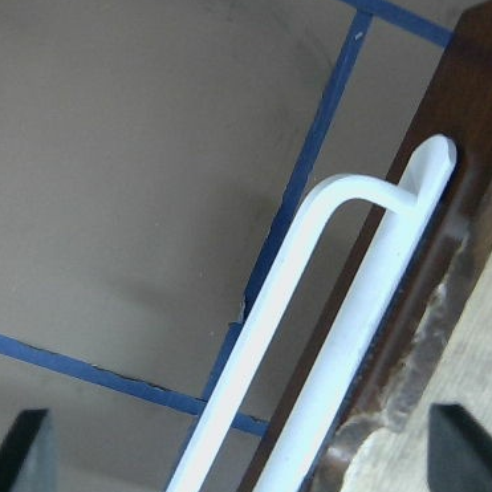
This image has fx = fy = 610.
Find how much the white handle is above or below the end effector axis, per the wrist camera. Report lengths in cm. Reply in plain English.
That's 5 cm up, gripper frame.
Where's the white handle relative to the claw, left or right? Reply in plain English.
Right.
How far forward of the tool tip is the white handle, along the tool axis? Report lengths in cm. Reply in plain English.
4 cm more.
